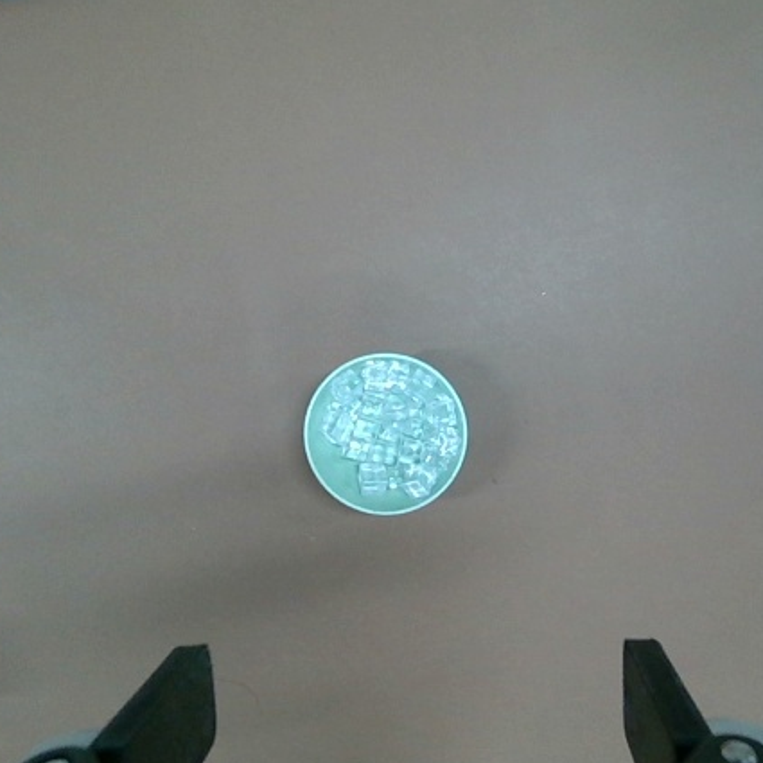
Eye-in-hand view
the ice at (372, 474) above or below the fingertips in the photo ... above
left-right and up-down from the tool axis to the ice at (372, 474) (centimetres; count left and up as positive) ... [+6.4, -5.2]
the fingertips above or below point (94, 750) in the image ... above
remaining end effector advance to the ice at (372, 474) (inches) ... 16.7
